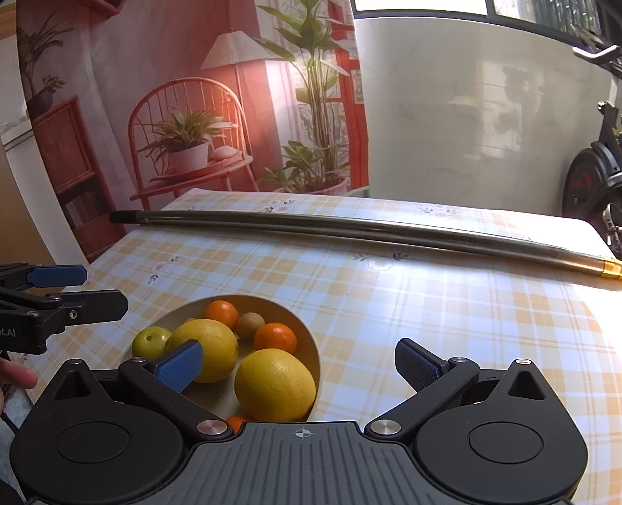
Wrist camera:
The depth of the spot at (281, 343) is 236 mm.
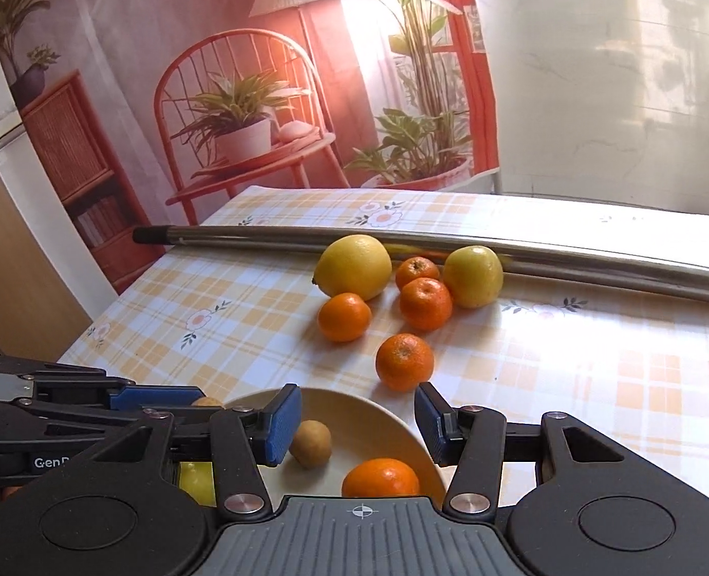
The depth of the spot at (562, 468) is 60 mm.
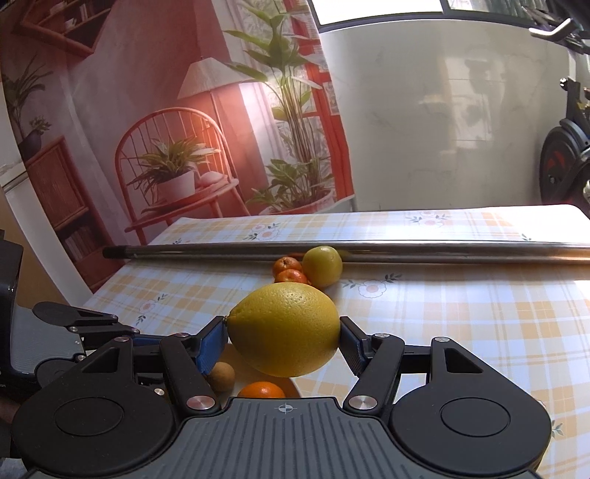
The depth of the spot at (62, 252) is 835 mm.
